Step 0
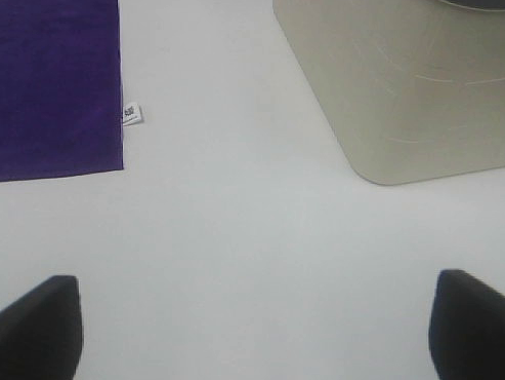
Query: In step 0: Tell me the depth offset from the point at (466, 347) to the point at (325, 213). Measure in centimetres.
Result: About 32.7 cm
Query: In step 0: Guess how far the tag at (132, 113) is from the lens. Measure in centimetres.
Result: About 48.6 cm
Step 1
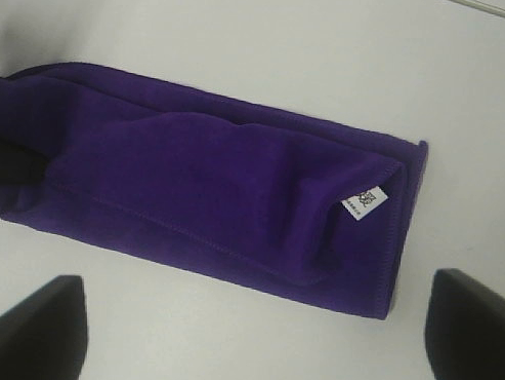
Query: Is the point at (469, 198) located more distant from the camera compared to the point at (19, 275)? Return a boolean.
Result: False
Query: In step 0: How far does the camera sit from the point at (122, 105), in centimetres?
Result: About 49.1 cm
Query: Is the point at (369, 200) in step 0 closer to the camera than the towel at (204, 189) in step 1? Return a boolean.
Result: False
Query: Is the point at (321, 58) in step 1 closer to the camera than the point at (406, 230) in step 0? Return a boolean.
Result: True
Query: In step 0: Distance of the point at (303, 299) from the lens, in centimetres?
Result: About 38.2 cm
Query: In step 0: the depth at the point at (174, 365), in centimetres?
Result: About 34.4 cm
